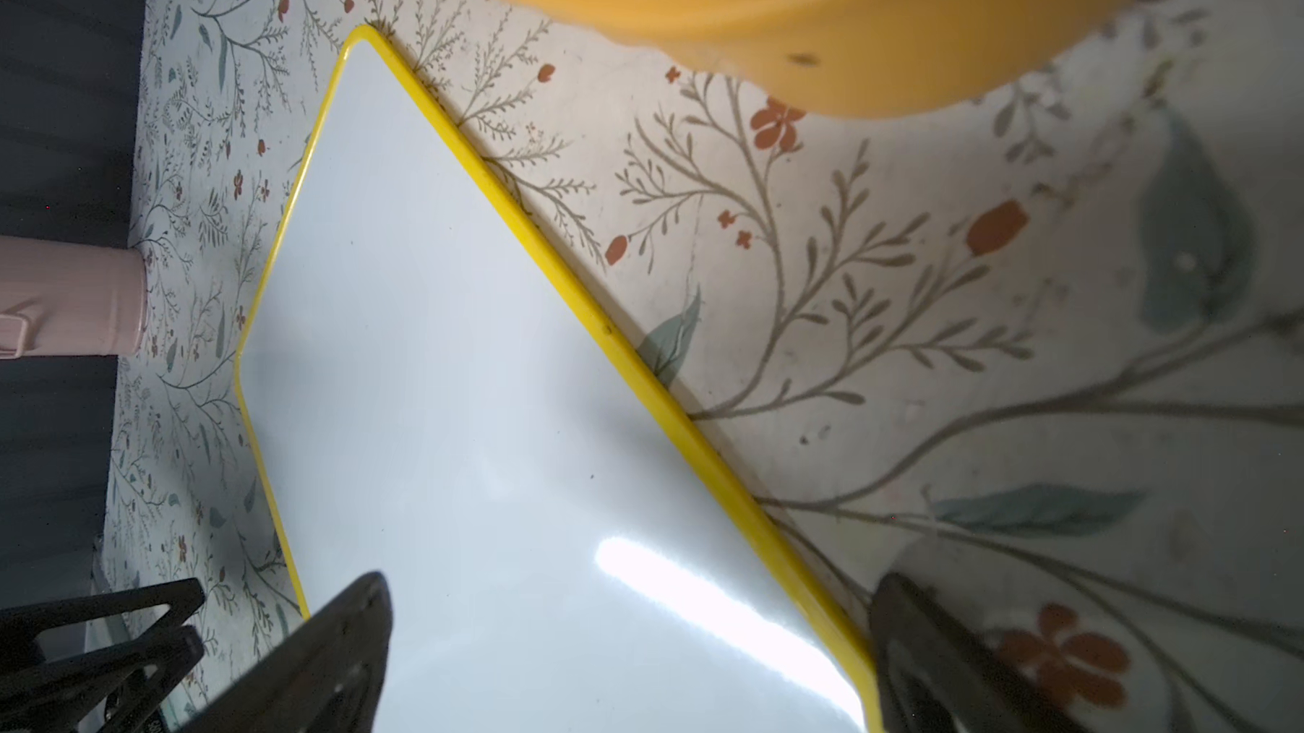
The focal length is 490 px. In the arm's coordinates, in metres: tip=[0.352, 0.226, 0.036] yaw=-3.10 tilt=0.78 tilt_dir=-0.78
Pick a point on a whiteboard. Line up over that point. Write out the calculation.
Whiteboard: pixel (468, 458)
Where the gripper would land: (704, 558)
Offset right in the image ~ -0.091 m
Offset up in the image ~ 0.014 m
Image right, in the arm's axes = (cos(yaw), sin(yaw)) = (cos(-3.10), sin(-3.10)) = (-0.999, -0.042)
Image up, in the arm's axes = (-sin(yaw), cos(yaw)) = (0.042, -0.999)
Move = offset right * image right + offset up * image up = -0.091 * (-0.999, -0.042) + 0.014 * (0.042, -0.999) = (0.091, -0.010) m
Goal = tip + move = (0.352, 0.226) + (0.091, -0.010) = (0.443, 0.216) m
Distance to move = sqrt(0.091**2 + (-0.010)**2) = 0.092 m
Already lined up (within 0.02 m)? 0.092 >= 0.02, so no
